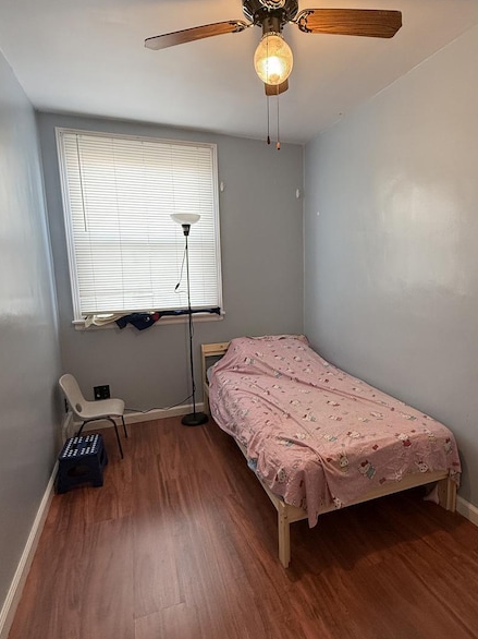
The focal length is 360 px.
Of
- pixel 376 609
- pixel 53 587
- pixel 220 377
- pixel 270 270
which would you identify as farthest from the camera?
pixel 270 270

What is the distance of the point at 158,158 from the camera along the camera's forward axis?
331 cm

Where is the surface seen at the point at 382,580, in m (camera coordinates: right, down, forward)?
(0.68, 1.22, 1.60)

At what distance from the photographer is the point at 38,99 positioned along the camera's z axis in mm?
2823

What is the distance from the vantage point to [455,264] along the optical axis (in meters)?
1.93

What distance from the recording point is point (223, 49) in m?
2.01

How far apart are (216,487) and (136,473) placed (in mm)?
623

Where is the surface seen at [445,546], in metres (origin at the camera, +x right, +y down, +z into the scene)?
(1.08, 1.18, 1.74)

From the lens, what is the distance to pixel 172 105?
109 inches

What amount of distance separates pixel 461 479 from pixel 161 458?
2075 millimetres

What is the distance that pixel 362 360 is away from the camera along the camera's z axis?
2.89 meters

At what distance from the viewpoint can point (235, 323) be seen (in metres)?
3.69

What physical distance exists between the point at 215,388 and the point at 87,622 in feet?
5.64

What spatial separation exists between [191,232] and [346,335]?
1.72 metres

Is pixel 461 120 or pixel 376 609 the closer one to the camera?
pixel 376 609

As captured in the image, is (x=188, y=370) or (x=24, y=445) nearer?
(x=24, y=445)

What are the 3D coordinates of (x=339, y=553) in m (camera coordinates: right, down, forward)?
(0.52, 1.20, 1.79)

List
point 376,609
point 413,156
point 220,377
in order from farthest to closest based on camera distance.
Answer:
1. point 220,377
2. point 413,156
3. point 376,609

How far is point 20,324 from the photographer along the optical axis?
6.95 feet

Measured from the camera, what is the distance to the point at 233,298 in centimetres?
364

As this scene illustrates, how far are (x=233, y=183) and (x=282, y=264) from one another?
0.91m

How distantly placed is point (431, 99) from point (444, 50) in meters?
0.23

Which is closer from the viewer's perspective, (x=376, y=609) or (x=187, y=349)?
(x=376, y=609)
